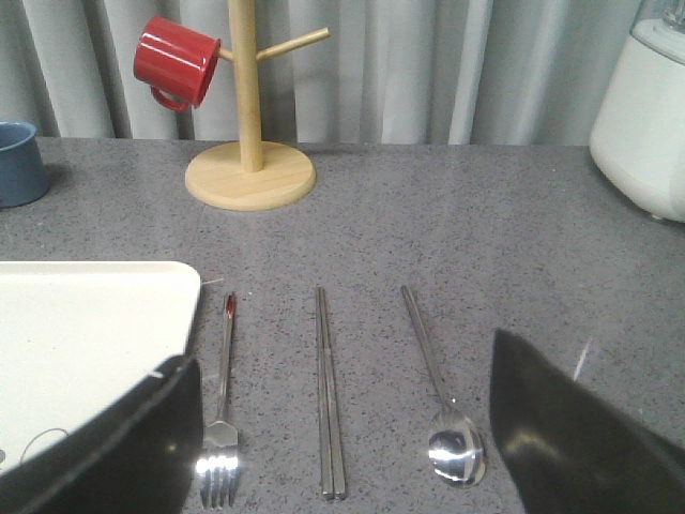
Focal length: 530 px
(1) Which way, right or left, should a helper shove the spoon seen at (455, 444), as seen by the camera, so the gap between it and the gripper grows?
Solution: Right
(2) Would a robot be mistaken if it reported that the fork seen at (217, 463) appears left of the spoon seen at (455, 444) in the camera image?
Solution: No
